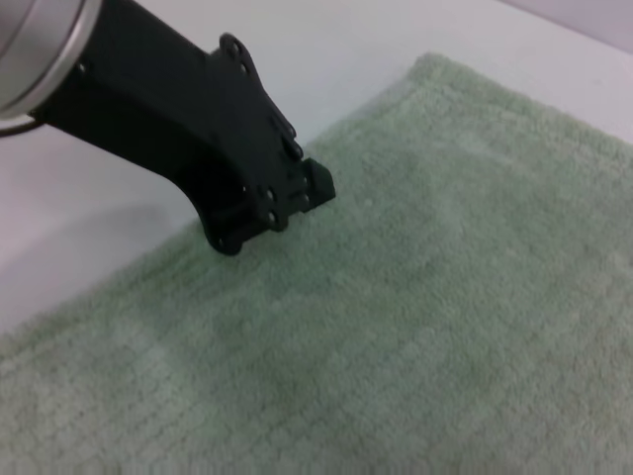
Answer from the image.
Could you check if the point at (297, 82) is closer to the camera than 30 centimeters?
No.
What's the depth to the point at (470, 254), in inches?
About 10.9 inches.
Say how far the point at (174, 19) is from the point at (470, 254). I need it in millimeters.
About 277 millimeters.
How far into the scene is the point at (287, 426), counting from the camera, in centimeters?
About 22.7 centimeters.
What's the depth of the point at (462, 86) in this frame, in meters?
About 0.352 meters.
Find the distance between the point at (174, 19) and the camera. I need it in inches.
About 16.6 inches.
